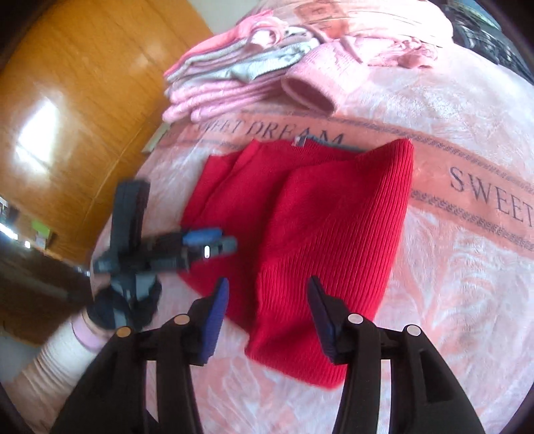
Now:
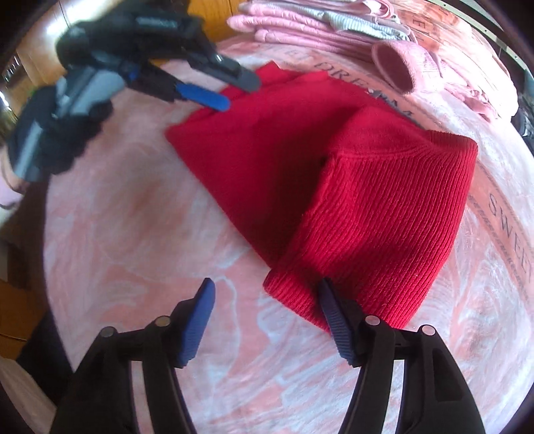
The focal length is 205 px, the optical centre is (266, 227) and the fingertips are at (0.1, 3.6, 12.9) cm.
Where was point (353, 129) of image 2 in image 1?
[275, 226]
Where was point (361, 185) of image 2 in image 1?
[287, 280]
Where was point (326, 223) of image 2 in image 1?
[270, 313]
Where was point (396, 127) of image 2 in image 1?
[318, 187]
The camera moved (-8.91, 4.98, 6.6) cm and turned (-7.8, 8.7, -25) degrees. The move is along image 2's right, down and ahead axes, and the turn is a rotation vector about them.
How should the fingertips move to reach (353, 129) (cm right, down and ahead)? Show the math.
Match in image 1: (275, 226)
Lens distortion: too large to triangulate
Estimated depth ~ 14.9 cm
Right of the camera ~ 7.4 cm
Down from the camera ~ -8.3 cm
From the fingertips = (right, down, depth) - fingertips = (7.4, -8.3, 14.9) - (0.1, 3.6, 12.9) = (7.3, -11.9, 2.0) cm
Between the fingers? no
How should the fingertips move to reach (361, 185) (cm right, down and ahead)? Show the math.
Match in image 1: (287, 280)
Lens distortion: too large to triangulate
Estimated depth ~ 12.4 cm
Right of the camera ~ 6.3 cm
Down from the camera ~ -2.8 cm
From the fingertips = (right, down, depth) - fingertips = (6.3, -2.8, 12.4) - (0.1, 3.6, 12.9) = (6.2, -6.4, -0.5) cm
Between the fingers? no
